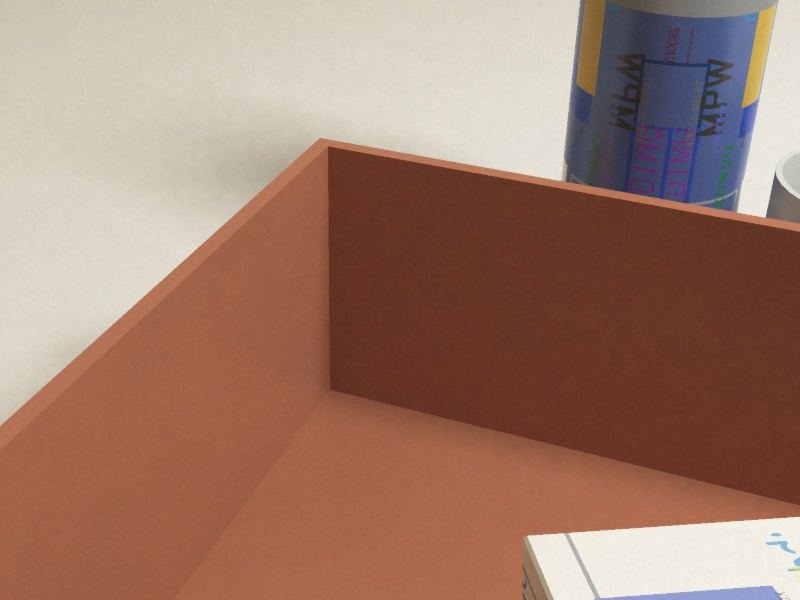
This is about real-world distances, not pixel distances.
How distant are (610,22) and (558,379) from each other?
0.162 metres

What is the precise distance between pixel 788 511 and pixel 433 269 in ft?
0.551

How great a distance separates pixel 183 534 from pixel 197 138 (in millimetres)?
400

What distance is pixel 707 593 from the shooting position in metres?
0.234

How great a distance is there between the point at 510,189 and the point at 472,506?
124 mm

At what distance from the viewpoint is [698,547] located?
252 mm

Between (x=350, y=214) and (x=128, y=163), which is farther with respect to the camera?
(x=128, y=163)

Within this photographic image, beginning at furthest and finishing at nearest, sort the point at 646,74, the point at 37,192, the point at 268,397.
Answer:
the point at 37,192
the point at 646,74
the point at 268,397

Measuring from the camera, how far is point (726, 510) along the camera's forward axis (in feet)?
1.516

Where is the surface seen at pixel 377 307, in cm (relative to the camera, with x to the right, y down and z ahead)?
(-0.9, 0.3, 49.3)

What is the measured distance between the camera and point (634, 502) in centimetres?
46.5

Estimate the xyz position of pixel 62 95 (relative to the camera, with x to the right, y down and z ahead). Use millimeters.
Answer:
(-233, -141, 819)

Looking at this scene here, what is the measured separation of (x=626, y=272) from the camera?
44.3 centimetres

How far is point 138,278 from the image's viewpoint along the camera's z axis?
60.9cm

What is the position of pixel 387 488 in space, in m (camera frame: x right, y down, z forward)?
(-0.005, 0.075, 0.468)

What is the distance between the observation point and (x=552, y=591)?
0.775 ft

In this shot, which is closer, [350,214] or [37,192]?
[350,214]

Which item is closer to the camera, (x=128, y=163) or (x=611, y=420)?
(x=611, y=420)

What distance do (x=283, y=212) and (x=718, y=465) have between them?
7.82 inches

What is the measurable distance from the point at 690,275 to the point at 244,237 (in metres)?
0.163

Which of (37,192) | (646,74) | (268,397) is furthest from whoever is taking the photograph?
(37,192)

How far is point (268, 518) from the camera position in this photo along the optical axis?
452 mm

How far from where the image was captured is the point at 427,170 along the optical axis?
1.486ft
